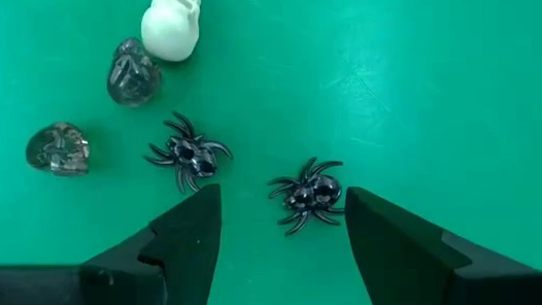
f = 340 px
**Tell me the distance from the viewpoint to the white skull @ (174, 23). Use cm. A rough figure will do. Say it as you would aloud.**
eleven centimetres

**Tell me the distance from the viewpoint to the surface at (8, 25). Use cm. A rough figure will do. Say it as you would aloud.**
twelve centimetres

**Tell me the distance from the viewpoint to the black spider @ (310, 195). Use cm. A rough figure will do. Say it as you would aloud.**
twelve centimetres

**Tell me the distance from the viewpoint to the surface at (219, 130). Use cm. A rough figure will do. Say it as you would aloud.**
twelve centimetres

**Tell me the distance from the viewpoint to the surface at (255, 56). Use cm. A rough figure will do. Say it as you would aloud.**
twelve centimetres

